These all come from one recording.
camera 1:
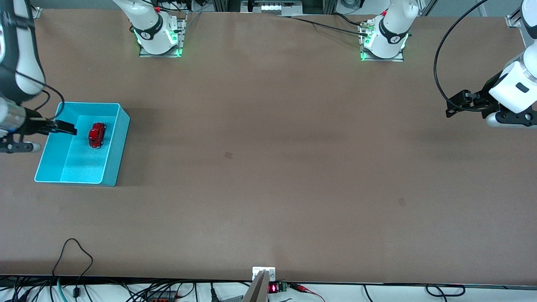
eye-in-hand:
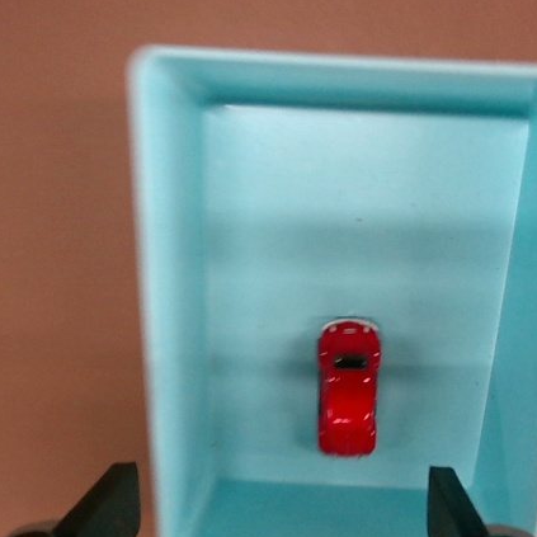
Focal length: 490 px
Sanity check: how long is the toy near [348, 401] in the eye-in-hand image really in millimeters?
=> About 99 mm.
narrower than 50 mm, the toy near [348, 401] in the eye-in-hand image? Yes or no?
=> Yes.
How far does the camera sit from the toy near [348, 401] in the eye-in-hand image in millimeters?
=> About 343 mm.
